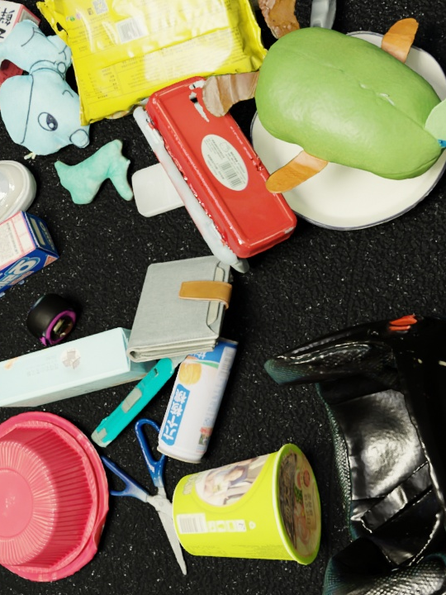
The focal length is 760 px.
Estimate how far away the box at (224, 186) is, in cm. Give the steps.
Endpoints: (162, 88), (264, 251)
Actual size ≈ 20.2 cm
Apparent size = √((264 - 162)² + (251 - 88)²) = 192 px
Depth = focal length · actual size / apparent size = 760 · 20.2 / 192 = 80.0 cm
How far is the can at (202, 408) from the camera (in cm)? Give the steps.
Endpoints: (220, 339), (183, 461)
Actual size ≈ 13.6 cm
Apparent size = √((220 - 183)² + (461 - 339)²) = 127 px
Depth = focal length · actual size / apparent size = 760 · 13.6 / 127 = 81.4 cm
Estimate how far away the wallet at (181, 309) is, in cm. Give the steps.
Endpoints: (178, 259), (178, 356)
Actual size ≈ 10.2 cm
Apparent size = 356 - 259 = 97 px
Depth = focal length · actual size / apparent size = 760 · 10.2 / 97 = 79.9 cm
